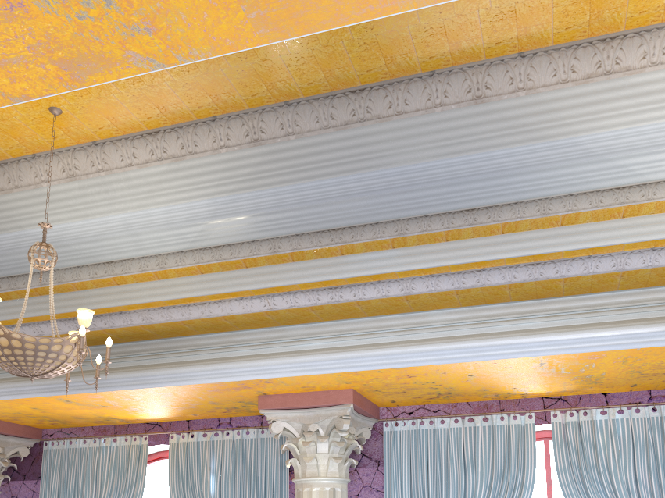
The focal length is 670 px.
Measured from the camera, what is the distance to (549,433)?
7265 millimetres

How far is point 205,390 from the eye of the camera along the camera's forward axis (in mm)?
6740

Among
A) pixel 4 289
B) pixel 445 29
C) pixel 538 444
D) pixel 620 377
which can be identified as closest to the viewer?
pixel 445 29

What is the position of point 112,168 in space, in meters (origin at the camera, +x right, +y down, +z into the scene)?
(-1.80, -0.63, 5.86)

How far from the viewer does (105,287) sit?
645 cm

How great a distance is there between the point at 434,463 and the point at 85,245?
416 cm

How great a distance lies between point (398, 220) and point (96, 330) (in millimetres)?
3270

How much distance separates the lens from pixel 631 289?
18.6 ft

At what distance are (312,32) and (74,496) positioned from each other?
7938mm

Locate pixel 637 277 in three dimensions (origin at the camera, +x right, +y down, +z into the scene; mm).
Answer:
(2449, 223, 5405)

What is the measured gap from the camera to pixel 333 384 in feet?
21.3

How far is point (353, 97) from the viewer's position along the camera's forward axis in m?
5.22

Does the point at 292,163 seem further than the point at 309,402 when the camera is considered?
No

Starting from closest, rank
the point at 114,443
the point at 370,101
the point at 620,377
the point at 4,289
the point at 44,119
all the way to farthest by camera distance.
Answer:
the point at 370,101 < the point at 44,119 < the point at 620,377 < the point at 4,289 < the point at 114,443

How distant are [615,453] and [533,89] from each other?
3.78 m

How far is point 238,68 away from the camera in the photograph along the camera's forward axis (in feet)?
16.6

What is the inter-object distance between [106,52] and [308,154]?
10.3ft

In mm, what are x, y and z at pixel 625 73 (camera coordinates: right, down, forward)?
(1918, -1113, 4707)

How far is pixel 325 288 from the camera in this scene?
232 inches

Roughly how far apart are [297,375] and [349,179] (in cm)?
189

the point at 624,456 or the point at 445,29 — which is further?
the point at 624,456

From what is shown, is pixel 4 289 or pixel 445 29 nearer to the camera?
pixel 445 29

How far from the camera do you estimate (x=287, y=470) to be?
7.54 metres
